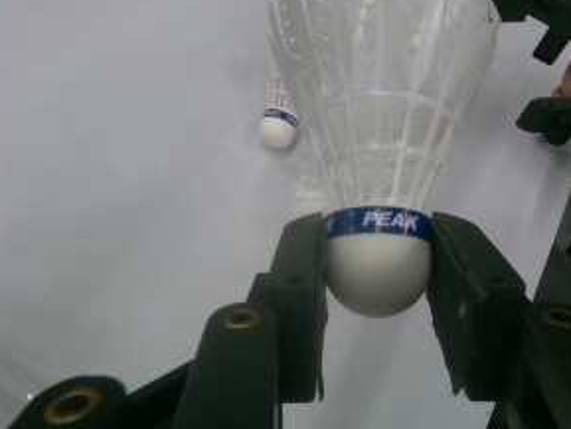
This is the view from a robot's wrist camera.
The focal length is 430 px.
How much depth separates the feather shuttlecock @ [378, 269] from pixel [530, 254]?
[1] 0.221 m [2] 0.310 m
[1]
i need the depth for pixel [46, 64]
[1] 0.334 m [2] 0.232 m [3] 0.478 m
[1]
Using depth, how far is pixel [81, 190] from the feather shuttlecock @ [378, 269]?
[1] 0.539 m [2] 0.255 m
[2]
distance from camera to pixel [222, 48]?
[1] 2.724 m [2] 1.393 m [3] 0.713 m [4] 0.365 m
[4]
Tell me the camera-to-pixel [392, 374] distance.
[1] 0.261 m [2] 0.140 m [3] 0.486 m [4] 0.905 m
[1]
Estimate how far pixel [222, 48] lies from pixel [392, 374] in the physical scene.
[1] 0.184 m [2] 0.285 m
[2]
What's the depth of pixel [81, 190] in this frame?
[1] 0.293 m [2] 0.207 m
[1]
